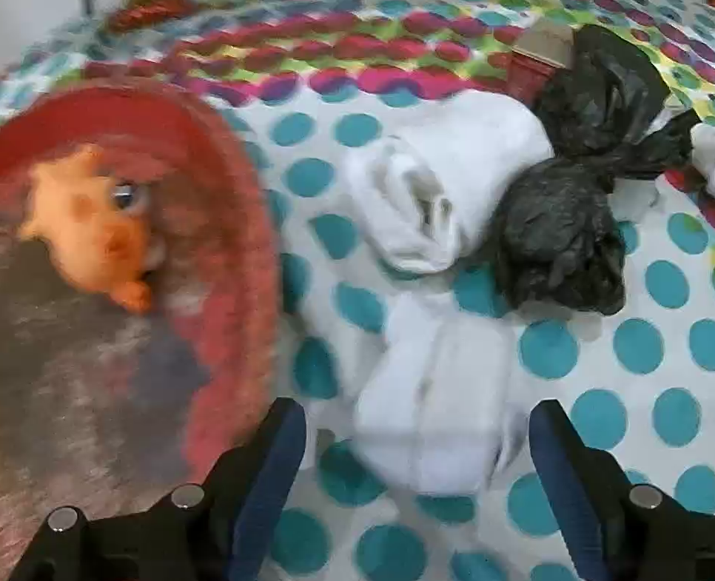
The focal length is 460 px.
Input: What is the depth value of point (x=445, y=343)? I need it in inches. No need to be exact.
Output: ~5 inches
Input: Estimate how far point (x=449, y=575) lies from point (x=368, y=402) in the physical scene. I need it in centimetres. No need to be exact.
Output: ~7 centimetres
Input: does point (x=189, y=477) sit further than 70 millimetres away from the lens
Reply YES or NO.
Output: YES
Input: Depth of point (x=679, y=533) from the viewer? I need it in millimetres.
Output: ~54 millimetres
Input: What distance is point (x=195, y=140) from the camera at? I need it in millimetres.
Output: ~200 millimetres
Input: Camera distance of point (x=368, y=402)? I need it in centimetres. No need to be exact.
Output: ~12 centimetres
